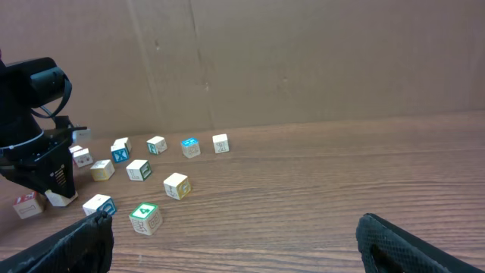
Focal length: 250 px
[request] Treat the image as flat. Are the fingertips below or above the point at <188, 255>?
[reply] above
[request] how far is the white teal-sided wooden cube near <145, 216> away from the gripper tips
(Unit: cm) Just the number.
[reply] 28.3
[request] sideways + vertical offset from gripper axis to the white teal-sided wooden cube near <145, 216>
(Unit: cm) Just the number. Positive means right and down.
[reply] (-13.0, 16.9)
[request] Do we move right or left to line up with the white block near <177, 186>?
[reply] left
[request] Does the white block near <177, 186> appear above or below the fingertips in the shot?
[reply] above
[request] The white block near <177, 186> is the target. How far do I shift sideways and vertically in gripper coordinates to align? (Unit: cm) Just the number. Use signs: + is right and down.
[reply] (-10.2, 16.6)
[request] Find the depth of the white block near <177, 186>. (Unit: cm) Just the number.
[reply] 39.4
